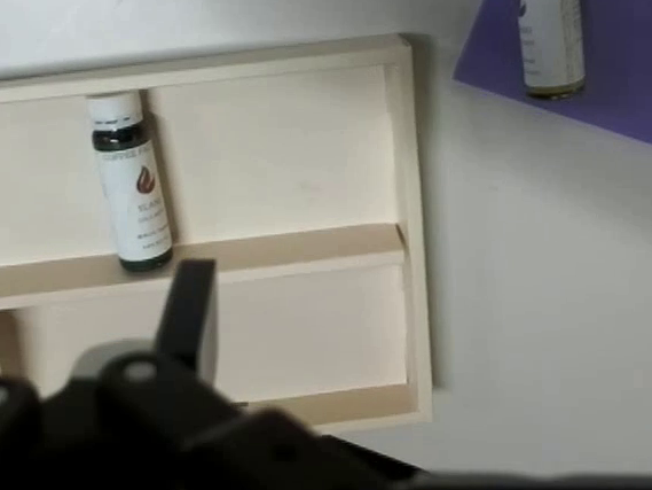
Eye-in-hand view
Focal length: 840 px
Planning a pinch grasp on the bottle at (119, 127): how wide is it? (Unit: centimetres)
2.3

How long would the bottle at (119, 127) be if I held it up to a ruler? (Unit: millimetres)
77

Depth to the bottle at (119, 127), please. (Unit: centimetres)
34.0

